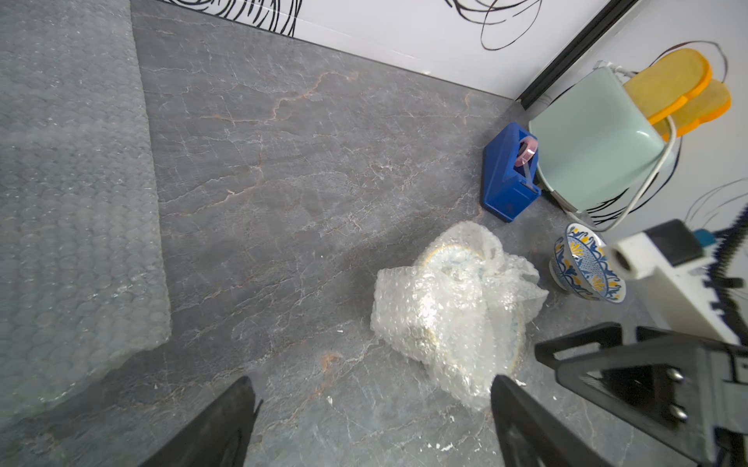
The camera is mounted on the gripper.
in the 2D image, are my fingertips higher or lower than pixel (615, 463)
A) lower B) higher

B) higher

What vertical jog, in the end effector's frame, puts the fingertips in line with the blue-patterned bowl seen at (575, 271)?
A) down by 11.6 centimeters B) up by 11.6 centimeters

A) down by 11.6 centimeters

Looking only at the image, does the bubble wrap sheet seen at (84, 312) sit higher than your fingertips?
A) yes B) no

A) yes

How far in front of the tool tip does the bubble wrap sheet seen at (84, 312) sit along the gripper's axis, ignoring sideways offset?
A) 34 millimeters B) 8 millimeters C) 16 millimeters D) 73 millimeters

D) 73 millimeters

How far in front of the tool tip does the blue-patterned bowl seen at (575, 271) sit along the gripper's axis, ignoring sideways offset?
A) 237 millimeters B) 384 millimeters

A) 237 millimeters

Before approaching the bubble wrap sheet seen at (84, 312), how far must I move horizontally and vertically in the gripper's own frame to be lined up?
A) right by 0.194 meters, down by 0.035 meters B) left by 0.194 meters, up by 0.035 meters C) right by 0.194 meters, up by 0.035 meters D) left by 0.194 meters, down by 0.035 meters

D) left by 0.194 meters, down by 0.035 meters

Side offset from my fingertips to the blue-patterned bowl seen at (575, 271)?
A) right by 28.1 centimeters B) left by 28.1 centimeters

A) right by 28.1 centimeters

